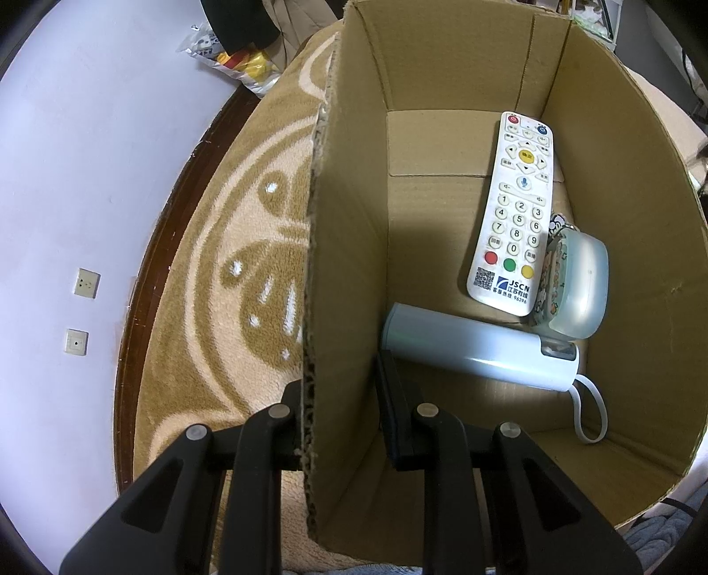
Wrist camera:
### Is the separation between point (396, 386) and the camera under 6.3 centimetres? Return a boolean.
false

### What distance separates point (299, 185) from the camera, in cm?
The camera is 21.3 centimetres from point (299, 185).

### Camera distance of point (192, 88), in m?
Approximately 0.680 metres.

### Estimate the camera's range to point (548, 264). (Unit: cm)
I'd say 11.4 centimetres.

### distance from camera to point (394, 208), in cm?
Maybe 17.2 centimetres.

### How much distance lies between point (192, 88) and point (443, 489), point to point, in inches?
Just about 46.7 inches.

